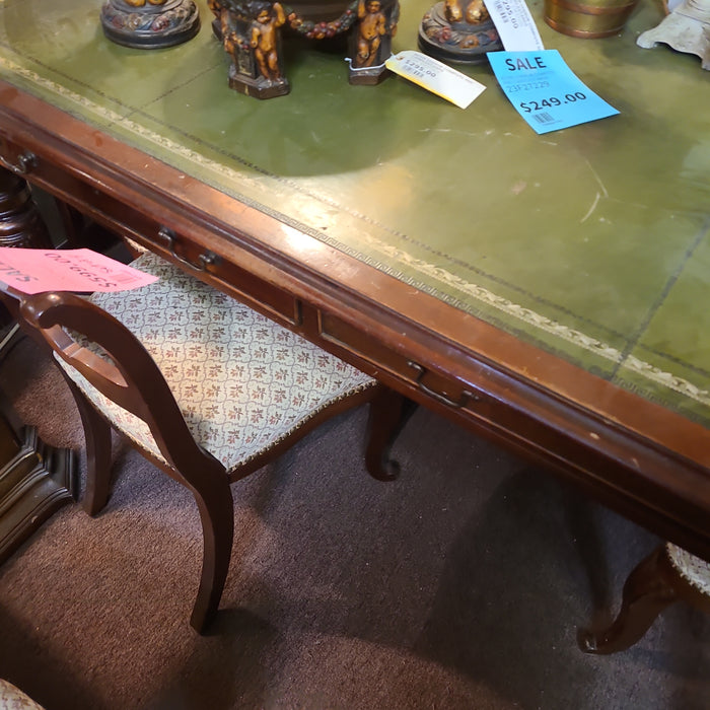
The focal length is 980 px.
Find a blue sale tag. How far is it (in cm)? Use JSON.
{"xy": [547, 90], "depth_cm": 105.1}
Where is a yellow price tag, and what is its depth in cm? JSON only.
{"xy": [435, 77], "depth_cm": 106.0}
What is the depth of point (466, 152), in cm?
99.7
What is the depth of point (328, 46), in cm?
110.1
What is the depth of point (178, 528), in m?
1.337
